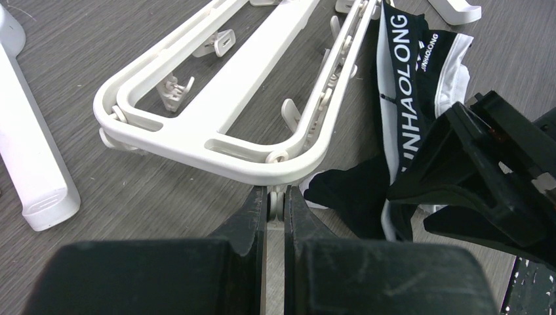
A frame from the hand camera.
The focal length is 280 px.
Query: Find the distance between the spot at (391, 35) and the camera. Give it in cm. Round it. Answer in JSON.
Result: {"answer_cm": 28}
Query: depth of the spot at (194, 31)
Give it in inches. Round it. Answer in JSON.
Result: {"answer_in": 8}
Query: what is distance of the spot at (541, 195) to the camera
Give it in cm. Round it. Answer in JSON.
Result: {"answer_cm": 13}
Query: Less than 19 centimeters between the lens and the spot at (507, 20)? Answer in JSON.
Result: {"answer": false}
